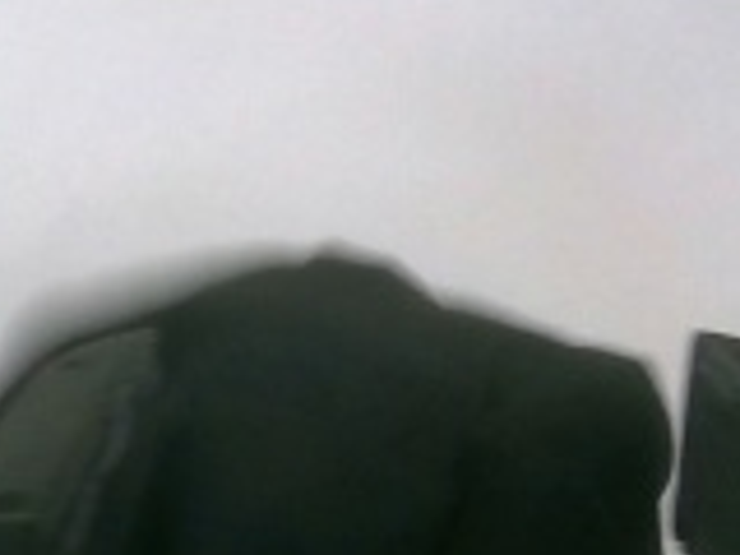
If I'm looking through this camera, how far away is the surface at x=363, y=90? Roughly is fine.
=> About 34 cm from the camera.
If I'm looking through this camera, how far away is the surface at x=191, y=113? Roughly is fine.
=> About 31 cm from the camera.
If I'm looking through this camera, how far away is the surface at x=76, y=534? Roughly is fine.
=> About 7 cm from the camera.
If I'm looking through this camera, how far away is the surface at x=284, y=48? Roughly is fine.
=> About 34 cm from the camera.
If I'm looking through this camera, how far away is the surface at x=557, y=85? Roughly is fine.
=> About 36 cm from the camera.
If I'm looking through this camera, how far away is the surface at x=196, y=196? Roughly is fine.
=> About 28 cm from the camera.
